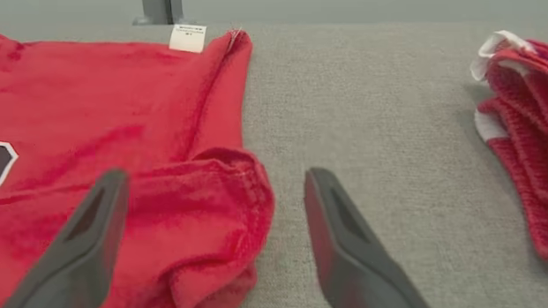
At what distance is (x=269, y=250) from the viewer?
18.8cm

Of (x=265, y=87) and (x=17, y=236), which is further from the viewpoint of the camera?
(x=265, y=87)

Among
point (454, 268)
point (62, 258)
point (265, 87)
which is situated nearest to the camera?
point (62, 258)

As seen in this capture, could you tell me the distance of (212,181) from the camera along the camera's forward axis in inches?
6.70

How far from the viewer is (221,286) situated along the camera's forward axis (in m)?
0.155

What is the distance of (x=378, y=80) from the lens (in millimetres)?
307

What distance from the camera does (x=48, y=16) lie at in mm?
695

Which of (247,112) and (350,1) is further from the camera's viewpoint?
(350,1)

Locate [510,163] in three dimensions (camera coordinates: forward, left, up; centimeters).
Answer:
(23.6, -11.6, -0.5)

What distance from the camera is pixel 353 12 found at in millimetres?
698

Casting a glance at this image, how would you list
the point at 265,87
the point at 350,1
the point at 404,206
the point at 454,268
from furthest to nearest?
1. the point at 350,1
2. the point at 265,87
3. the point at 404,206
4. the point at 454,268

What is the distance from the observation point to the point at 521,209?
0.716 feet

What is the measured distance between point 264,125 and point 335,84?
71 mm

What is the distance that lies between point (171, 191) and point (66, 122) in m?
0.112

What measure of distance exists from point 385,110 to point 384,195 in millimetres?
75

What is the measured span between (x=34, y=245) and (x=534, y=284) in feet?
0.658

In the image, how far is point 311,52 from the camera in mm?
345

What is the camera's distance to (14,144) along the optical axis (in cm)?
22.0

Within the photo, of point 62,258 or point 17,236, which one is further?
point 17,236

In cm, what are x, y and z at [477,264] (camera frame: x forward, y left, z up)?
(19.3, -8.2, -4.5)

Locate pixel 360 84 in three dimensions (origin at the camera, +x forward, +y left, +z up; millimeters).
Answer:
(302, -56, 47)

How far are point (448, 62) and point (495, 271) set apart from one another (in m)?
0.188

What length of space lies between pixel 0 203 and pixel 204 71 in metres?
0.143
